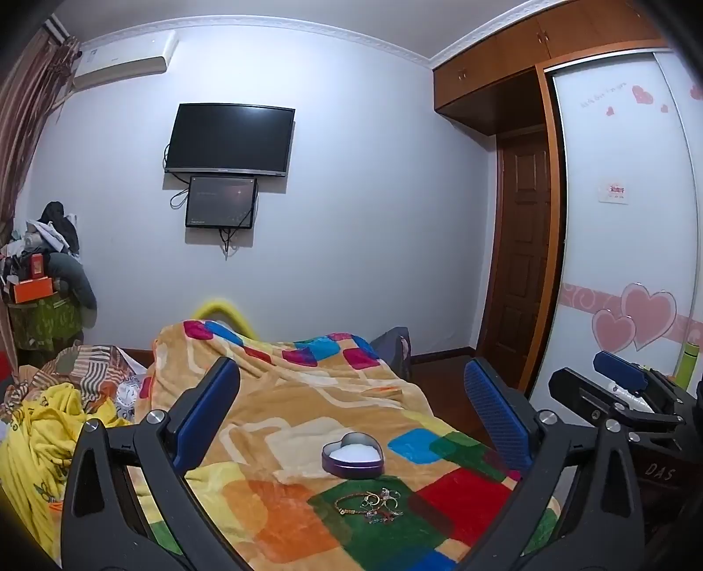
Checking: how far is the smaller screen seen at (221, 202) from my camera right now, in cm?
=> 129.6
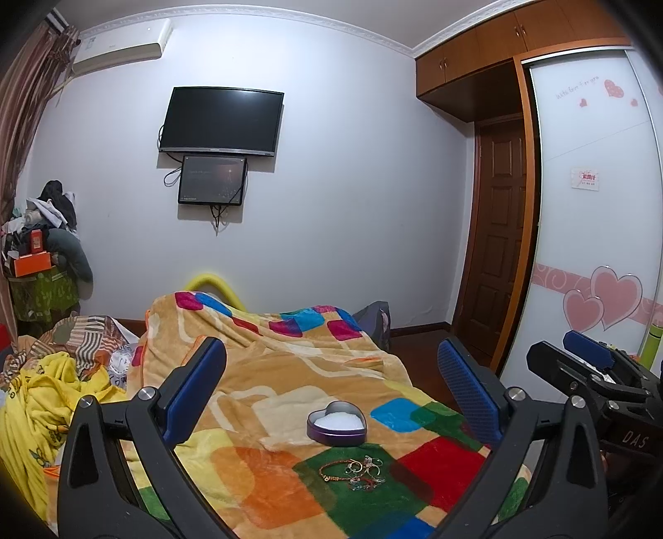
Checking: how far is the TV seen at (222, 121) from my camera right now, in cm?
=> 121.5
